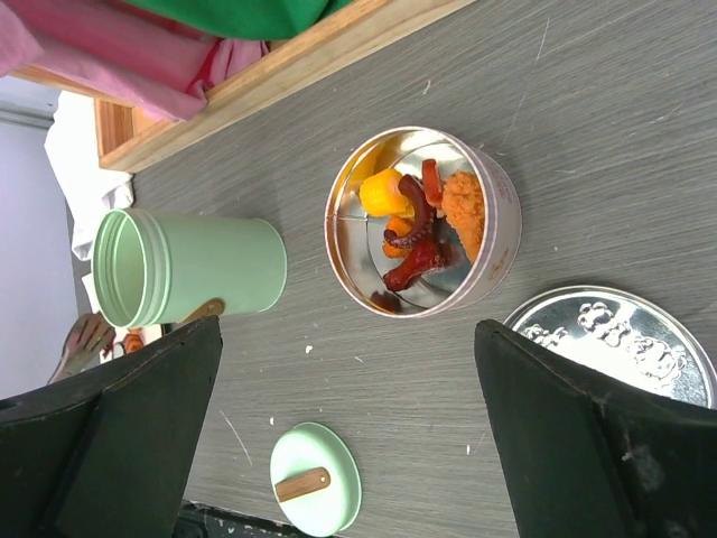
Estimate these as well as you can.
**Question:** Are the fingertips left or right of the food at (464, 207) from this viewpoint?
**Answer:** left

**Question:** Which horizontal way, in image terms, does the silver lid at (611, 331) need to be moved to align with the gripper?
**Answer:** left

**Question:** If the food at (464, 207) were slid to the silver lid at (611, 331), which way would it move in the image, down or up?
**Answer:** down

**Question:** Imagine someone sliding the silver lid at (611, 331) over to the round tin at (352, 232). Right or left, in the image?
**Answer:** left

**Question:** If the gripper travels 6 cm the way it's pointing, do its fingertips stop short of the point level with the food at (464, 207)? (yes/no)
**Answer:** Yes.

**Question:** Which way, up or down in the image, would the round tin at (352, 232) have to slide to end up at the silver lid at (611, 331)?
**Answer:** down

